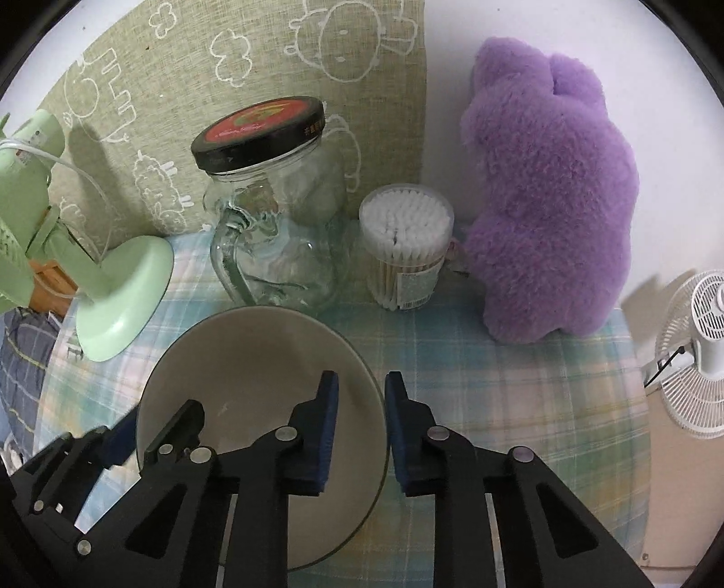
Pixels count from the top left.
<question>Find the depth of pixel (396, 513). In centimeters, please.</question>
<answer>13.3 centimeters, roughly.</answer>
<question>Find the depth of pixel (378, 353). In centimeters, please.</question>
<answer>19.1 centimeters, roughly.</answer>
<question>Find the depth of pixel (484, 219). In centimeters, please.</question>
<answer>15.7 centimeters, roughly.</answer>
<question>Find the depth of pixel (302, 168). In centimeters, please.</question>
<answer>11.9 centimeters, roughly.</answer>
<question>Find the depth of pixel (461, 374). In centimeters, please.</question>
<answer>17.8 centimeters, roughly.</answer>
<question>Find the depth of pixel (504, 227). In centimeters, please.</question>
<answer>14.5 centimeters, roughly.</answer>
